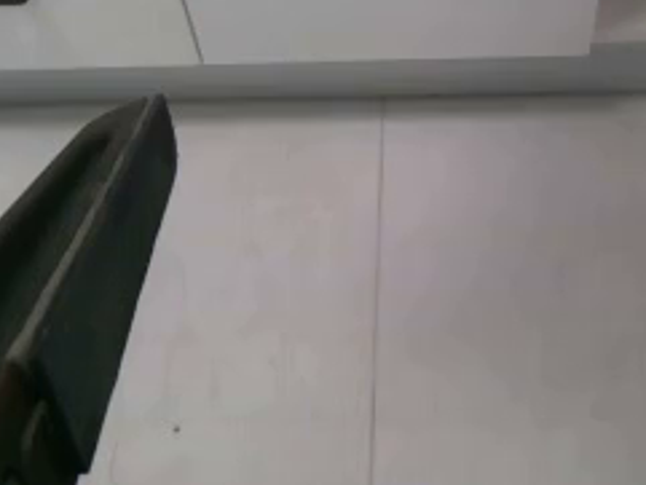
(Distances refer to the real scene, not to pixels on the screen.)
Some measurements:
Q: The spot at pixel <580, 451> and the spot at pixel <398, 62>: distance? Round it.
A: ~0.43m
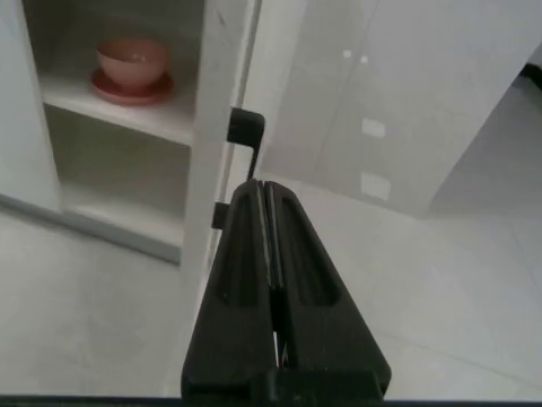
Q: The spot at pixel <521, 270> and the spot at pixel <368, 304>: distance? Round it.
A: ~0.63m
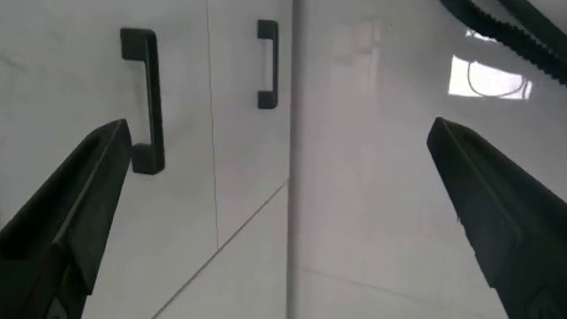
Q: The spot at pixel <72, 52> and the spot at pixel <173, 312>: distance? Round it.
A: ~0.24m
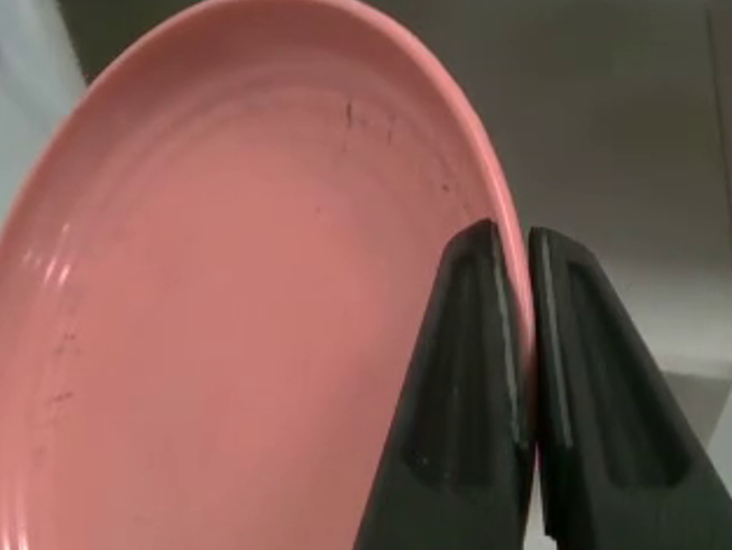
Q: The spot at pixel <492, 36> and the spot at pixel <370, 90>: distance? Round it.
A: ~0.69m
